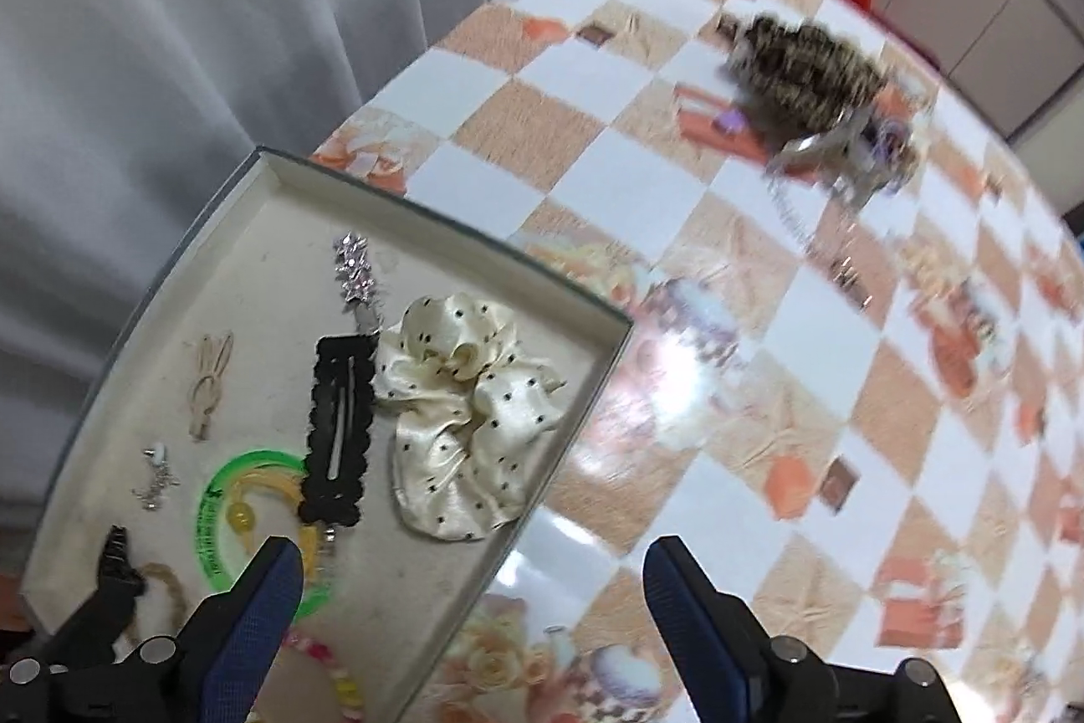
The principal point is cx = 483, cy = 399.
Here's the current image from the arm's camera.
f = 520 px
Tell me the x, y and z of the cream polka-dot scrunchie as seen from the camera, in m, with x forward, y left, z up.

0.193, -0.002, 0.002

